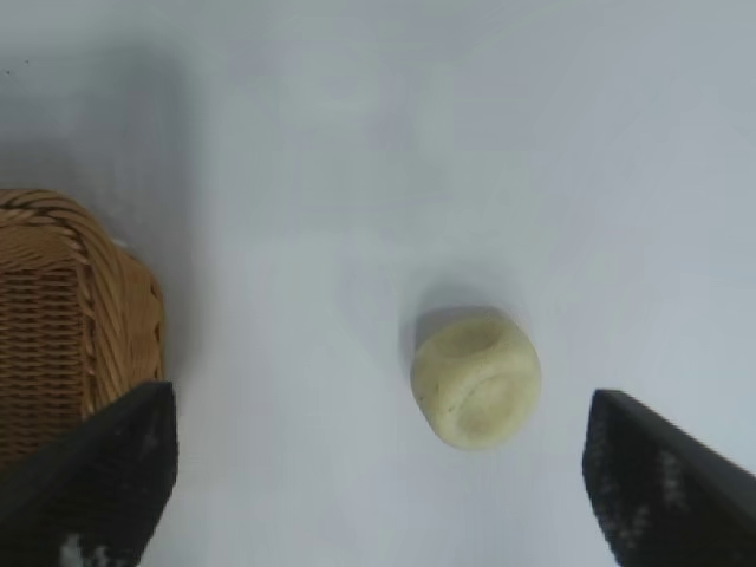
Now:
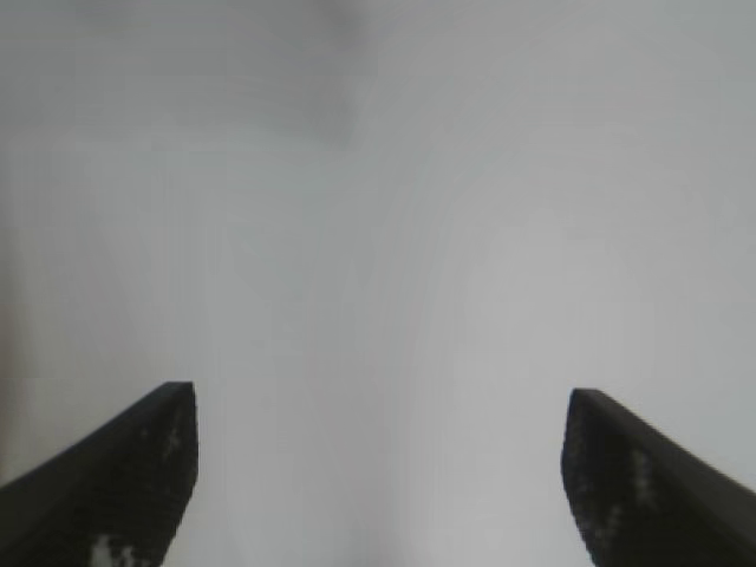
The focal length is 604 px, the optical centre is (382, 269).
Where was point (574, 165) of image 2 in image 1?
[695, 133]
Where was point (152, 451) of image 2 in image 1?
on the gripper
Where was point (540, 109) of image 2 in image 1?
[657, 85]
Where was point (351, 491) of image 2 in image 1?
[486, 459]
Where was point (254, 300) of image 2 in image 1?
[399, 268]
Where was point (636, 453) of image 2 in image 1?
on the gripper
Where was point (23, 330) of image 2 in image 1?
[214, 295]
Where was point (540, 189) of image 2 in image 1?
[663, 156]
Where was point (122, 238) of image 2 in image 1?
[295, 217]
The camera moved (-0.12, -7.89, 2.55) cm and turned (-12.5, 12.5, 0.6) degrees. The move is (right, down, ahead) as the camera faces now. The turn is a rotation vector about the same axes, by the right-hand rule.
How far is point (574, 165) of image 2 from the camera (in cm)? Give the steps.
Same point in image 1: (695, 133)
Lens distortion: small
Without the rotation = (695, 133) rotated by (12.5, -12.5, -0.6) degrees = (556, 1)
Parallax in y = 1 - 165 = -164 px
Pixels from centre = 1 - 269 = -268 px
Depth = (focal length · move down - pixels from centre · move ahead) / parallax = (604 · (-7.89) - (-268) · 2.55) / (-164) = (-4765.56 - (-683.4)) / (-164) = -4082.16 / (-164) = 24.9 cm
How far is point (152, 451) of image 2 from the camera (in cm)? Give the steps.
Same point in image 1: it moves with the camera, so can't triangulate
Estimated depth ≈ 9.9 cm
